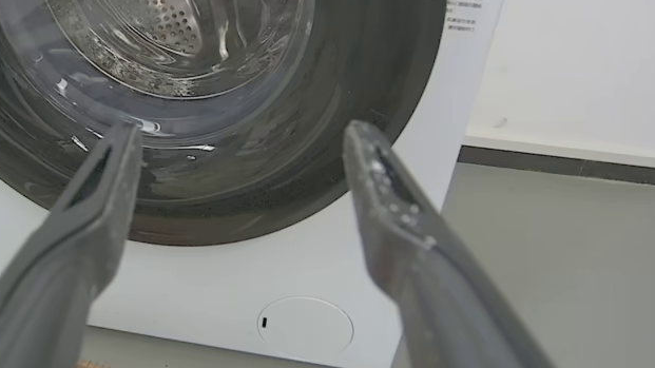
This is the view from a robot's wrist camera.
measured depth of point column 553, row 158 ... 120.6 cm
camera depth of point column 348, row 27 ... 41.0 cm
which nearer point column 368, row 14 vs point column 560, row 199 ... point column 368, row 14
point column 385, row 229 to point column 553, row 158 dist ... 121.3 cm
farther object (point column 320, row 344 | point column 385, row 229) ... point column 320, row 344
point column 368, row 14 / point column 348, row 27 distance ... 2.0 cm
